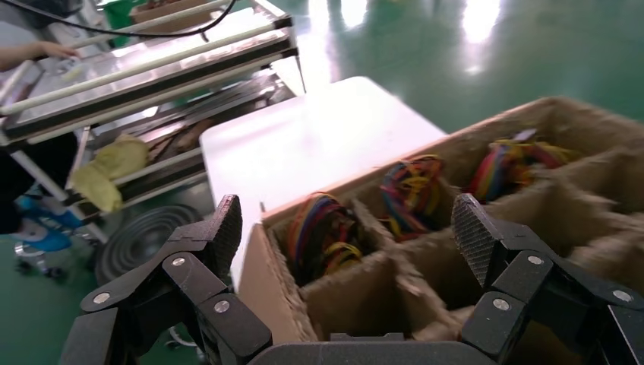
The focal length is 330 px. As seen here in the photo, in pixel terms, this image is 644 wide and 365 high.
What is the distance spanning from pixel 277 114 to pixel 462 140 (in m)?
0.773

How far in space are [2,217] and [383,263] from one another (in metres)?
1.841

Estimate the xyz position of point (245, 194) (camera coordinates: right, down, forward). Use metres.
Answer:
(-0.192, 0.019, 0.809)

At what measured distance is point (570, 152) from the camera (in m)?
0.393

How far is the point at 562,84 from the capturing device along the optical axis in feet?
7.501

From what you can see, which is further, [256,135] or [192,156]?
[192,156]

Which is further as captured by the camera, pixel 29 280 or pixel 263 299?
pixel 29 280

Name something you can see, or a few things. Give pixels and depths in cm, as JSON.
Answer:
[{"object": "wheeled shelf rack", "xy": [151, 68], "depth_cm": 116.0}]

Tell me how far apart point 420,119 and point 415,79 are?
6.507ft

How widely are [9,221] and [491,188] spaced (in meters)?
1.950

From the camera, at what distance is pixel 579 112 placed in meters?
0.387

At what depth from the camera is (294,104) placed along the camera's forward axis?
1105mm

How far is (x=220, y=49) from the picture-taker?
1.308 metres

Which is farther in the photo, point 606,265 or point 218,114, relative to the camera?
point 218,114

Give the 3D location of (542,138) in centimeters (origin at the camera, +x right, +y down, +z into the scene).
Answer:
(28.3, -6.2, 42.6)

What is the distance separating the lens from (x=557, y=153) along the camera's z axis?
0.359 m

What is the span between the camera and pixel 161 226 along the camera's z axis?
3.429ft

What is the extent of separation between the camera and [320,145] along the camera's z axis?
902 mm
